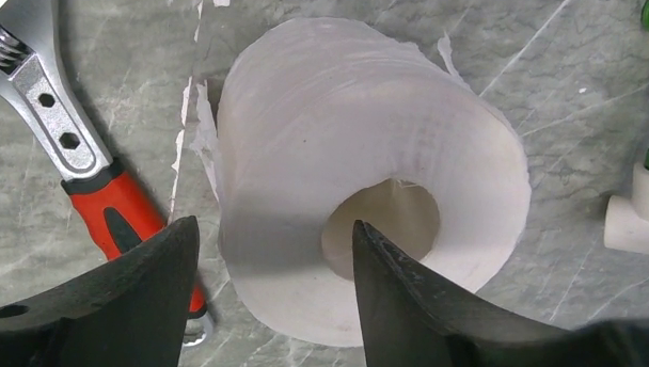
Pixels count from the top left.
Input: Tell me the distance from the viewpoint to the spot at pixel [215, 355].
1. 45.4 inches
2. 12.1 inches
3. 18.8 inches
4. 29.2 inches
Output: 2
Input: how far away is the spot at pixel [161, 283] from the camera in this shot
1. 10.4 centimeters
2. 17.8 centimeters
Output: 1
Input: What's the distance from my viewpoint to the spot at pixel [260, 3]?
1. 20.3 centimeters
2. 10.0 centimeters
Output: 1
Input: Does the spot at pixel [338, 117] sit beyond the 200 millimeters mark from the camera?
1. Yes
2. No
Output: 2
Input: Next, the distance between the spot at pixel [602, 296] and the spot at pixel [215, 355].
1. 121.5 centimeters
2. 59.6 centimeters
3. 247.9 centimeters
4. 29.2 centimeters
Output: 4
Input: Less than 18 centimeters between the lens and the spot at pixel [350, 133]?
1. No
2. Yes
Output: 2
